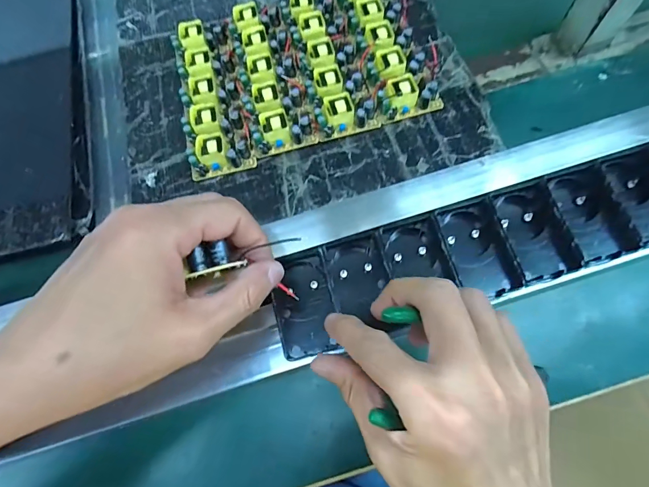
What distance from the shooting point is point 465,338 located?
0.177 metres

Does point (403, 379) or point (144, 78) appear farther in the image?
point (144, 78)

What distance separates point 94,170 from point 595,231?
0.456 meters

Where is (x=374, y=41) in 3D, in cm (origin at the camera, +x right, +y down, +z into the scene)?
(5.2, -20.6, 38.3)

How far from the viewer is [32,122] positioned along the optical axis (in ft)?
1.278

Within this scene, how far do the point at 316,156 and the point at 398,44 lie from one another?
0.145 m

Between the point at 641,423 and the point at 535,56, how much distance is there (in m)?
0.377

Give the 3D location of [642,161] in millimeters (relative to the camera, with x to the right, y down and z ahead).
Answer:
(240, -62, 283)

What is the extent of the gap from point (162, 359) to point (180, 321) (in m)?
0.018

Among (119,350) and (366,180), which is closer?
(119,350)

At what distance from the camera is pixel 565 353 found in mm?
314

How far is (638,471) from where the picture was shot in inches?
13.55

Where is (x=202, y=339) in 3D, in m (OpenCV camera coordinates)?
(-0.060, 0.048, 0.185)

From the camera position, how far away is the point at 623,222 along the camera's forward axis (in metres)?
0.265

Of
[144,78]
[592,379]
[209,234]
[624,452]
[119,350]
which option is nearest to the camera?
[119,350]

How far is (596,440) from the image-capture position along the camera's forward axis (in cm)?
36.2

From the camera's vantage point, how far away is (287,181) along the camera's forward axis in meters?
0.361

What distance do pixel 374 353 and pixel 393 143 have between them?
0.776ft

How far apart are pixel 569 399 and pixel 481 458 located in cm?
20.0

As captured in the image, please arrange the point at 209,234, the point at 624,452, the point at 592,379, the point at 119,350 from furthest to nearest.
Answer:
the point at 624,452, the point at 592,379, the point at 209,234, the point at 119,350

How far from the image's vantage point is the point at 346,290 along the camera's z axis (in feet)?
0.952

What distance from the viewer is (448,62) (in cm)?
39.1
